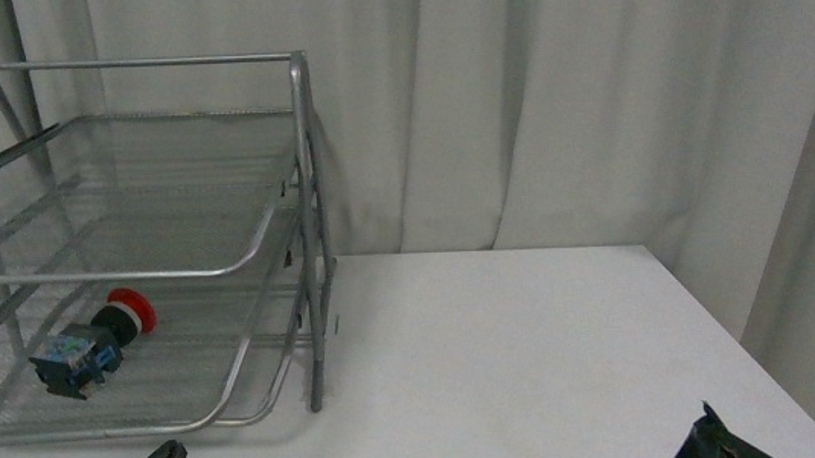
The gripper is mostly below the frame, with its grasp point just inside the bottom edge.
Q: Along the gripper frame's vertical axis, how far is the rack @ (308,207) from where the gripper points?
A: Shift 10.6 cm down.
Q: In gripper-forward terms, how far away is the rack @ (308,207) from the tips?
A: It's 38.8 cm.
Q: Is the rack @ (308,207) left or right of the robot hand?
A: Left, as far as I can tell.
